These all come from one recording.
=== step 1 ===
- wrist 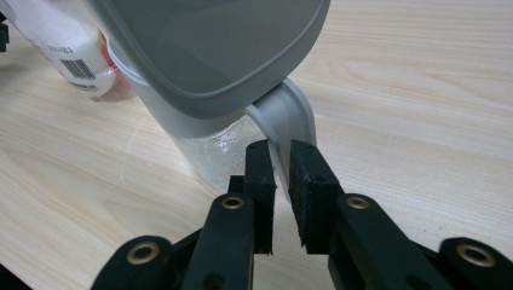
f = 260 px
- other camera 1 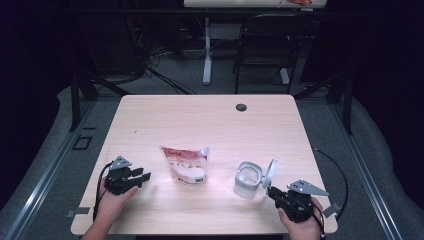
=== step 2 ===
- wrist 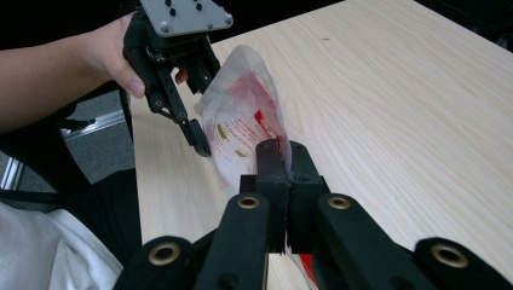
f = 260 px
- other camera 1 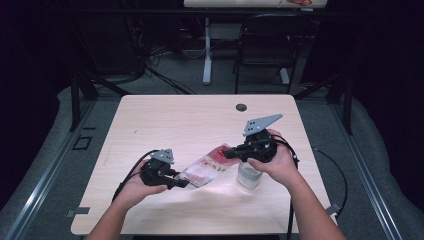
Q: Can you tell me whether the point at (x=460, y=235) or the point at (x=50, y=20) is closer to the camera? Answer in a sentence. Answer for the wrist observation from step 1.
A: Out of the point at (x=460, y=235) and the point at (x=50, y=20), closest to the camera is the point at (x=460, y=235).
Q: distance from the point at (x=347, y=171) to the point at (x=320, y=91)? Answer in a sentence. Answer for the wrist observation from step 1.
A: Between the point at (x=347, y=171) and the point at (x=320, y=91), the distance is 8.0 cm.
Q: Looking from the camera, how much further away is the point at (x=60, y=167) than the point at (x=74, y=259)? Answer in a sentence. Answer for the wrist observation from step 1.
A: The distance from the camera to the point at (x=60, y=167) exceeds that to the point at (x=74, y=259) by 5.1 cm.
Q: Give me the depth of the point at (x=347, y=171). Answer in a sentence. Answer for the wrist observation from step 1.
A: The scene depth at the point at (x=347, y=171) is 18.1 cm.
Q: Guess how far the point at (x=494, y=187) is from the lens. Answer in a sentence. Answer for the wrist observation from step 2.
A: Relative to the camera, the point at (x=494, y=187) sits at a depth of 28.6 cm.
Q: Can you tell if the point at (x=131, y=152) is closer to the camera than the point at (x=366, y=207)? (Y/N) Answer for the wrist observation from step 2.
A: N
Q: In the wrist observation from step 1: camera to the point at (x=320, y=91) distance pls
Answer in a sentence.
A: The distance from the camera to the point at (x=320, y=91) is 22.8 cm.
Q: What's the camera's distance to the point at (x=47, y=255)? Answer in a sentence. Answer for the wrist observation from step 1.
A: From where the picture was taken, the point at (x=47, y=255) is about 18.4 cm away.
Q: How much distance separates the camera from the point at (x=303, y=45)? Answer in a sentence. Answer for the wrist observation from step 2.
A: From the lens, the point at (x=303, y=45) is about 48.8 cm away.
